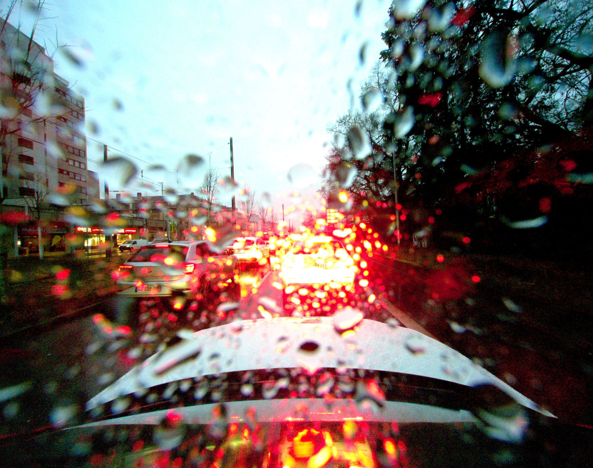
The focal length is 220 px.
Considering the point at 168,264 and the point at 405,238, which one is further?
the point at 405,238

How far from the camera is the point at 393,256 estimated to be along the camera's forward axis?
37.1 ft

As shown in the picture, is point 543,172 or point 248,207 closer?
point 543,172

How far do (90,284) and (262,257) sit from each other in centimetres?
620

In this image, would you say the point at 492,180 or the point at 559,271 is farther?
the point at 492,180

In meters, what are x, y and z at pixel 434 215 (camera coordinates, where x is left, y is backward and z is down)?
(-5.50, -9.11, -0.71)

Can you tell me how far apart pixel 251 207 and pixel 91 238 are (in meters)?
45.4

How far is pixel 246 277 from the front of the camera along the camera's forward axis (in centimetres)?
1055

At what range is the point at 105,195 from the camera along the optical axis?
1933 cm

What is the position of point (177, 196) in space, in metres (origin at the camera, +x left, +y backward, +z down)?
(17.24, -31.06, -4.96)

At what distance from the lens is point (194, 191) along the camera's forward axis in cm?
1427

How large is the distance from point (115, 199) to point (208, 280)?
1411 inches

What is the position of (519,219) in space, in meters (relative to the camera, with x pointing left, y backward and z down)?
(-6.04, -6.14, -0.35)

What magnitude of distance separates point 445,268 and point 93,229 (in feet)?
150

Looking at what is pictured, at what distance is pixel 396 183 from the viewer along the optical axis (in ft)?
47.0

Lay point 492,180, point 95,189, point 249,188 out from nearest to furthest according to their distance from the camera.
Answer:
1. point 492,180
2. point 249,188
3. point 95,189

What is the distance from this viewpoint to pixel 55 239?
1308 inches

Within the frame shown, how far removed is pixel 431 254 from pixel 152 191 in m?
21.6

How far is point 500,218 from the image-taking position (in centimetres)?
625

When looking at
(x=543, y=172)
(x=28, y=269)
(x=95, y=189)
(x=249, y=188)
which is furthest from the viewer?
(x=95, y=189)

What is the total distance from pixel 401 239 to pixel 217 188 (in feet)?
40.2

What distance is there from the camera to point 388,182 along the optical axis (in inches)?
565

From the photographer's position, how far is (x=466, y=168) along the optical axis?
6990mm
